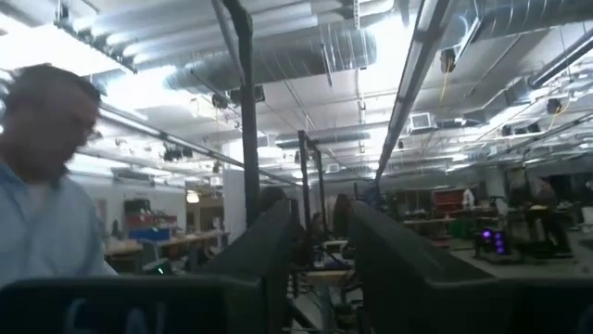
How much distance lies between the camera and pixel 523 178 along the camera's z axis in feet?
14.249

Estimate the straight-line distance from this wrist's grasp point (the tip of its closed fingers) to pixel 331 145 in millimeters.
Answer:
4276

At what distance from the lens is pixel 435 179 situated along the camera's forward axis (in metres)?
4.397

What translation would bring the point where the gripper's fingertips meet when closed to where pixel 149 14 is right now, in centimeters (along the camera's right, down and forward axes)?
(-100.9, -105.9, 192.0)

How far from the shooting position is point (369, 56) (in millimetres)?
2450

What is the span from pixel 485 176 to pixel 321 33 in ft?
11.695

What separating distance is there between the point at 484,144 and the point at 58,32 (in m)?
5.191

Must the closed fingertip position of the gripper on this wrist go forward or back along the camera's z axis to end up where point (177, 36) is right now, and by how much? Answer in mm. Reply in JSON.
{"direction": "forward", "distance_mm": 2121}

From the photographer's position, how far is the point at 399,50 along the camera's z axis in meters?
2.413

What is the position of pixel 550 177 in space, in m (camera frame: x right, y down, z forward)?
(3.722, 0.161, 4.316)

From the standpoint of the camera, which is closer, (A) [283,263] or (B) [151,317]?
(B) [151,317]

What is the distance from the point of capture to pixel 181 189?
4302 mm

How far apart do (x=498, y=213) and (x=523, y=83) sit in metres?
1.707

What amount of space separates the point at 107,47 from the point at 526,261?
4998mm

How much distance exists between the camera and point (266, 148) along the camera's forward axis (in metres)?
4.381

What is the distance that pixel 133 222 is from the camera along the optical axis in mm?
3676

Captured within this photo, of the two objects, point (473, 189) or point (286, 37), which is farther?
point (473, 189)

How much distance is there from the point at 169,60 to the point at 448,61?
8.120ft

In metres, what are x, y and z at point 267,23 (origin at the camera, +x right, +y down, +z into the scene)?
(-0.203, -1.024, 2.137)

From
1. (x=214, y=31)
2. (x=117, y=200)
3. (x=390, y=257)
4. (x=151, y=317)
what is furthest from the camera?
(x=117, y=200)

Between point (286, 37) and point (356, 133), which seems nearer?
point (286, 37)

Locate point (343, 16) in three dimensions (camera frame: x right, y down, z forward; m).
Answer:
(0.339, -1.069, 2.120)

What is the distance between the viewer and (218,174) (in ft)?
14.674

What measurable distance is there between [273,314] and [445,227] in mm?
4722

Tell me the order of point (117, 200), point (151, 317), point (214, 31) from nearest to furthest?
point (151, 317), point (214, 31), point (117, 200)

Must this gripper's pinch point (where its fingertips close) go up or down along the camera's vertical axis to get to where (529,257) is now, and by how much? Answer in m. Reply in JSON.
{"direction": "down", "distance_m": 1.108}

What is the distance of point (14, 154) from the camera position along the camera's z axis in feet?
1.608
